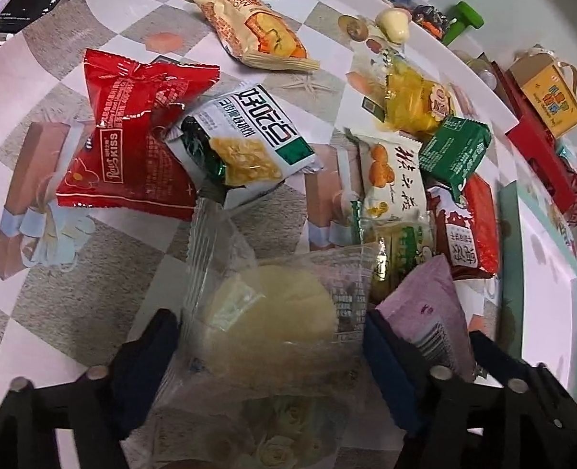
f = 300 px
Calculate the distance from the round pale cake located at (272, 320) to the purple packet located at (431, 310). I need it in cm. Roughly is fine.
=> 7 centimetres
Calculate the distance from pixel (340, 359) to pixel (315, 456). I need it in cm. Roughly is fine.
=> 7 centimetres
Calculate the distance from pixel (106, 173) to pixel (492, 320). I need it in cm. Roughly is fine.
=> 31 centimetres
